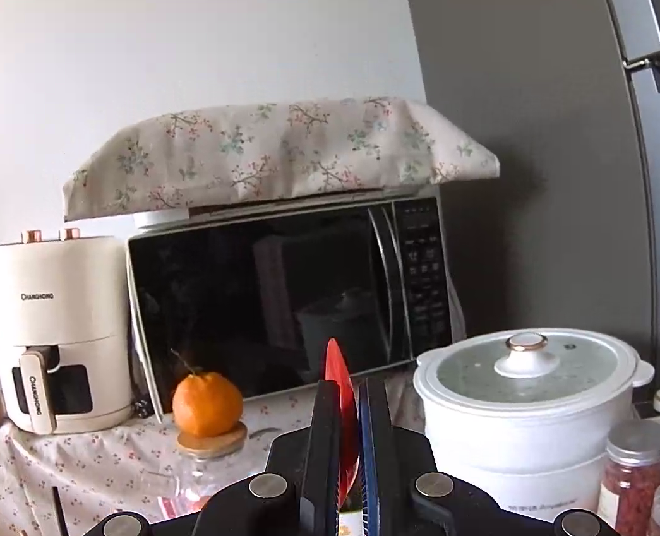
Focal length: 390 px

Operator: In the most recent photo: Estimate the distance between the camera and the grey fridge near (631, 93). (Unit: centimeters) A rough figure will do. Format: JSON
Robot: {"answer_cm": 50}
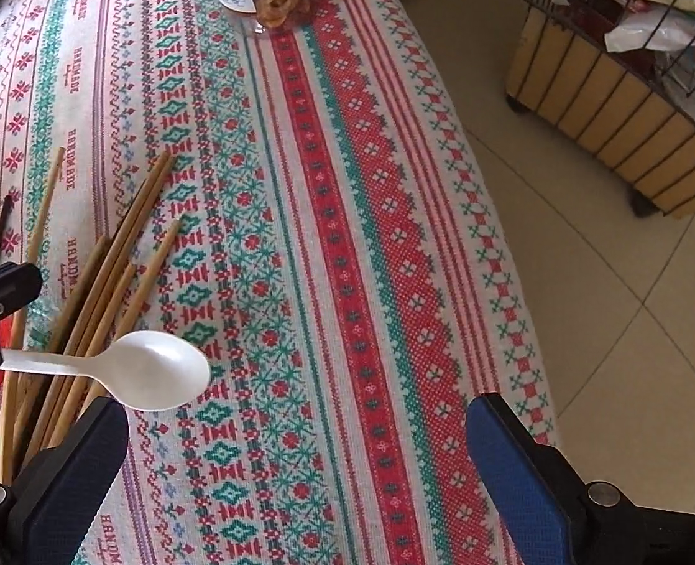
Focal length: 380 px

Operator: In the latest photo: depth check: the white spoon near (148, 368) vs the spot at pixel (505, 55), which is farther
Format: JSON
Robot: {"answer": "spot at pixel (505, 55)"}
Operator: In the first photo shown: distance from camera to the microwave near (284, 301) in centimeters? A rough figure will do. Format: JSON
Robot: {"answer_cm": 64}
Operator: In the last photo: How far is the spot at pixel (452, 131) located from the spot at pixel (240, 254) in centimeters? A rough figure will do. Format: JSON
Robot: {"answer_cm": 12}
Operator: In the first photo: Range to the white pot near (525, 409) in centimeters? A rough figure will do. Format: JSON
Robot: {"answer_cm": 35}
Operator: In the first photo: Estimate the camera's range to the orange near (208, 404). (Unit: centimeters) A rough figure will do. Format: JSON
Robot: {"answer_cm": 49}
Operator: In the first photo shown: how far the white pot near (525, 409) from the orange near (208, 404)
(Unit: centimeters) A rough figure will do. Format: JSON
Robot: {"answer_cm": 33}
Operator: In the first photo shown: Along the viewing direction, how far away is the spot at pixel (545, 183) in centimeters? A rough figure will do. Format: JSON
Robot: {"answer_cm": 71}
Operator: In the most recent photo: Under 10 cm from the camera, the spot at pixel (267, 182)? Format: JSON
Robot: {"answer": false}
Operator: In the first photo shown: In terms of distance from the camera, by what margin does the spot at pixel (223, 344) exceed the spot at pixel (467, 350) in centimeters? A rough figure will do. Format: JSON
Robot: {"answer_cm": 10}
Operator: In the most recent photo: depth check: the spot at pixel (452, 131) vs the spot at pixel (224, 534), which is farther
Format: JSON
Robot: {"answer": "spot at pixel (452, 131)"}
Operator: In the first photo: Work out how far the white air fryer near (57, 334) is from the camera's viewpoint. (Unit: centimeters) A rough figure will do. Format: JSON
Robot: {"answer_cm": 59}
